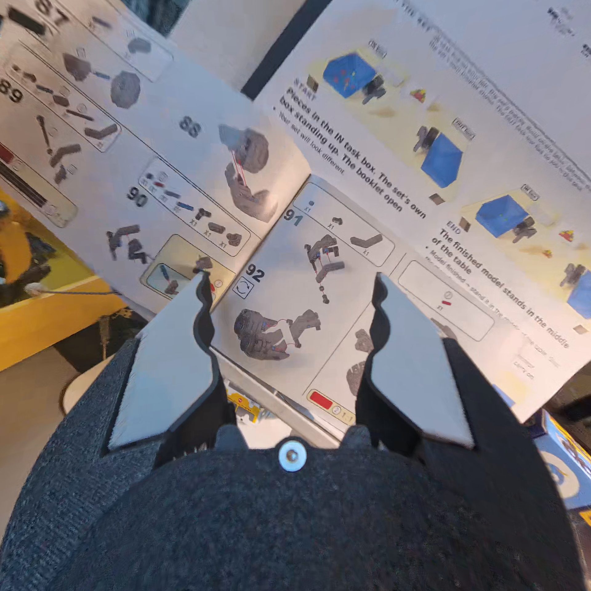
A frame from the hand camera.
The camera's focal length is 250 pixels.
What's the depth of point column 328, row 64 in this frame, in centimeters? about 15.3 cm
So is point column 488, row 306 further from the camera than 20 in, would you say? no
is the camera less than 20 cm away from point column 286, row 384 yes
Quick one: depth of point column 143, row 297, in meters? about 0.151 m
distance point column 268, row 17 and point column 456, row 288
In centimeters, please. about 20.8 cm
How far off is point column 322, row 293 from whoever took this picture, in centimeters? about 15.9 cm
